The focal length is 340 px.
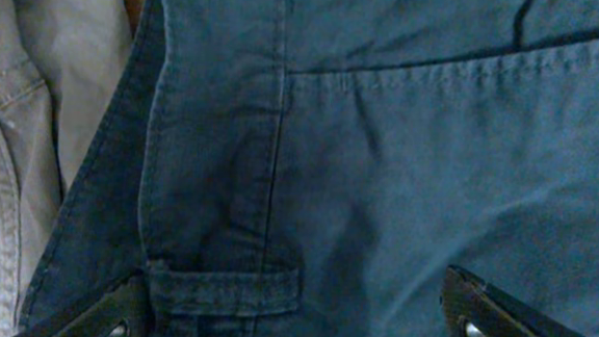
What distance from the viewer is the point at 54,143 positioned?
137mm

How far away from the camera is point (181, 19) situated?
0.131 meters

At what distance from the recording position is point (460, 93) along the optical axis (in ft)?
0.447

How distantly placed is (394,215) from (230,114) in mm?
76

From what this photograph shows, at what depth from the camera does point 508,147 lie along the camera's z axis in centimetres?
13.5

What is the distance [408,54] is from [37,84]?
152 mm

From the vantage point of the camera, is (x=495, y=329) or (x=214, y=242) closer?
(x=495, y=329)

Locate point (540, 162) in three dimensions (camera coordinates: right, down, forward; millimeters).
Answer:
(96, -2, 134)

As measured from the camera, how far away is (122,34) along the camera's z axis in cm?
14.7

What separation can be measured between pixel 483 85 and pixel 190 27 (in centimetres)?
11.9

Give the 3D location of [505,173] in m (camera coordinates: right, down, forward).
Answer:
(0.083, 0.002, 0.135)

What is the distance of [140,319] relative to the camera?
0.302 feet

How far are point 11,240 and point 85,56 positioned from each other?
3.19 inches

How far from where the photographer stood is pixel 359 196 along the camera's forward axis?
133 millimetres

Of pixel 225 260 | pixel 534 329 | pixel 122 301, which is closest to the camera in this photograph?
pixel 534 329

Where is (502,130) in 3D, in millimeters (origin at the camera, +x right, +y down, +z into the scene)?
(82, -15, 135)

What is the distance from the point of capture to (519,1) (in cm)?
13.5

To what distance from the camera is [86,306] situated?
7.1 cm

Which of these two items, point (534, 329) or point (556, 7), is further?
point (556, 7)

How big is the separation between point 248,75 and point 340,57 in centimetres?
3.8

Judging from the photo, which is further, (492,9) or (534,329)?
(492,9)

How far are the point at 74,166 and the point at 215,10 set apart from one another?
86 millimetres

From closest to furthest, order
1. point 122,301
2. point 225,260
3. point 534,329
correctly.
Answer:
point 534,329 < point 122,301 < point 225,260
